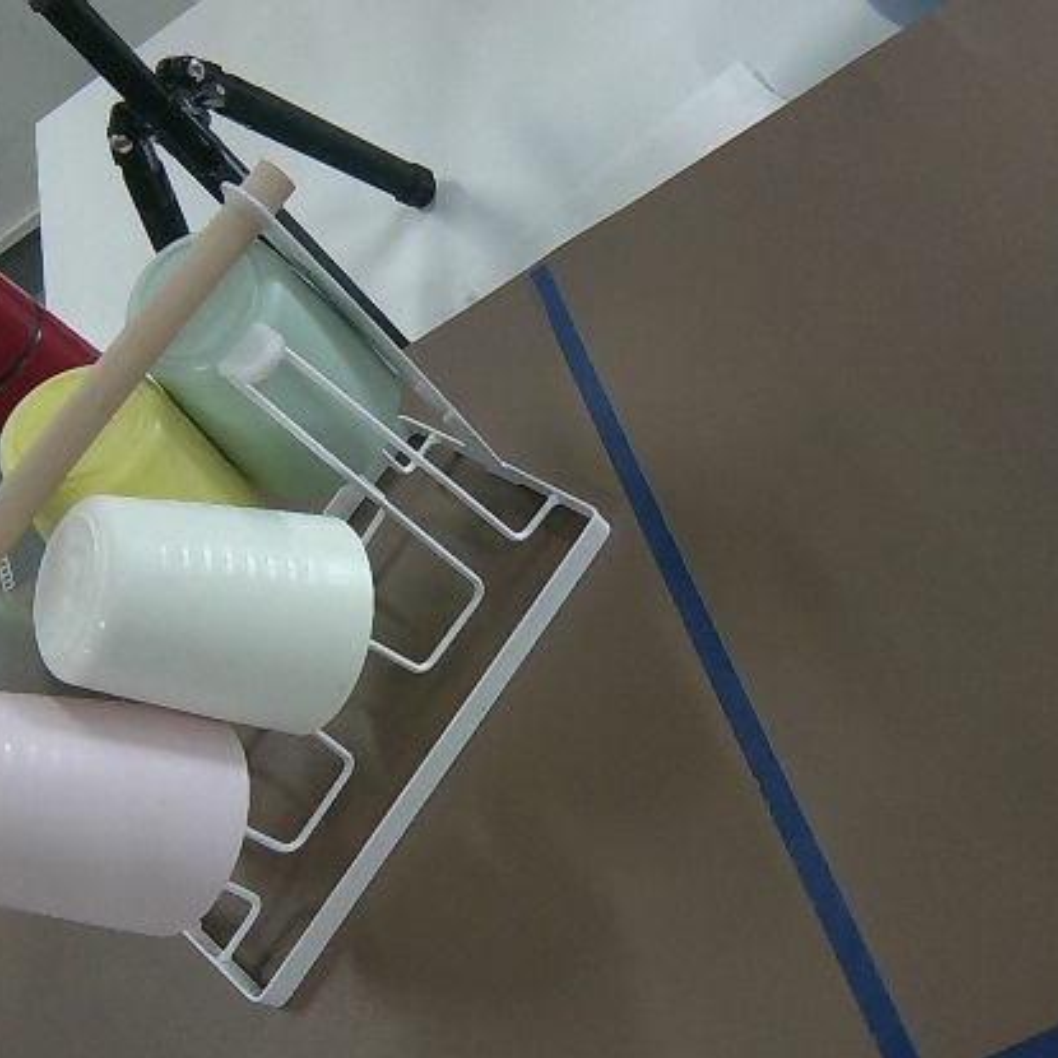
A gripper closing on the light blue cup needs an opening of about 8.5 cm.
